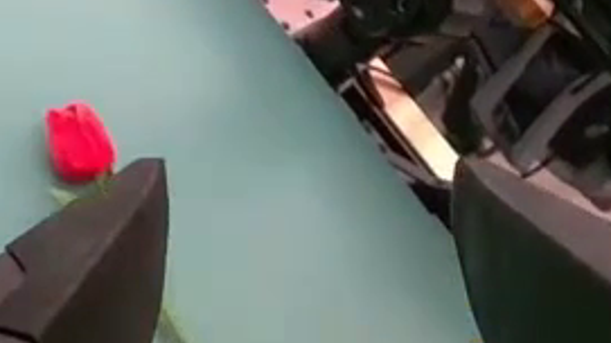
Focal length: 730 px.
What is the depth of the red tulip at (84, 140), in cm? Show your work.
Real size ≈ 3.3 cm
Opposite edges: (51, 152), (107, 133)
Size in pixels = √((107 − 51)² + (152 − 133)²) = 59 px
Depth = focal length × real size ÷ size in pixels = 730 × 3.3 ÷ 59 = 40.8 cm
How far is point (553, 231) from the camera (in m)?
0.08
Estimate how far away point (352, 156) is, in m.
0.62
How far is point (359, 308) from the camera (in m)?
0.51
